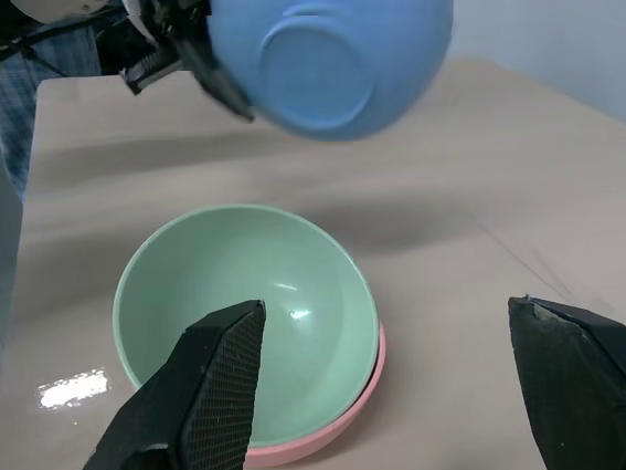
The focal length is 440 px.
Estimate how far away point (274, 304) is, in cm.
27.4
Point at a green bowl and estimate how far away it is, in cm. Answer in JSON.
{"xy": [214, 259], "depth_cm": 25.3}
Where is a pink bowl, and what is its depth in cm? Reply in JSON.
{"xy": [273, 456], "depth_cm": 18.9}
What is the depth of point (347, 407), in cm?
20.3
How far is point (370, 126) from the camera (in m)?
0.24
